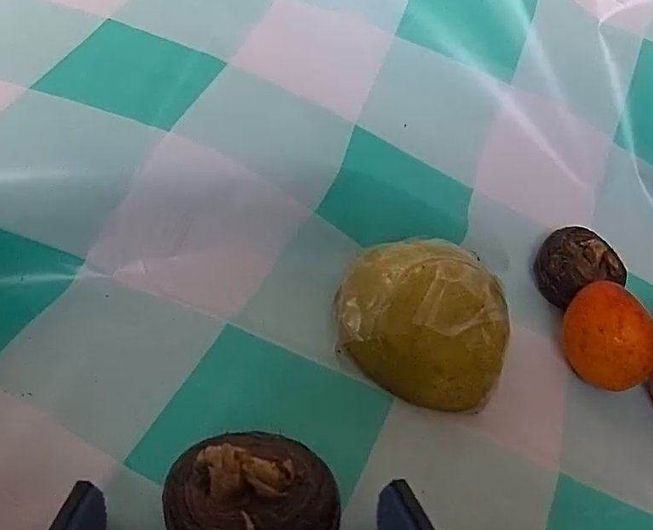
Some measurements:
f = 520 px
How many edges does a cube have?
A cube has 12 edges.
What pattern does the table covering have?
A checked pattern
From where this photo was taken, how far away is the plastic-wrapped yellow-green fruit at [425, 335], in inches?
around 6 inches
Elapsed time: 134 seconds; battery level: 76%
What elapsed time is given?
134 seconds
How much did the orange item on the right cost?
Can't tell from the photo
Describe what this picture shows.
A yellow-green fruit wrapped in clear plastic, an orange round item and two dark brown round items sit on a checked tablecloth, with the dark tips of a gripper at the bottom edge.
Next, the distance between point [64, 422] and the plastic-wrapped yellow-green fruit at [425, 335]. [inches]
around 4 inches
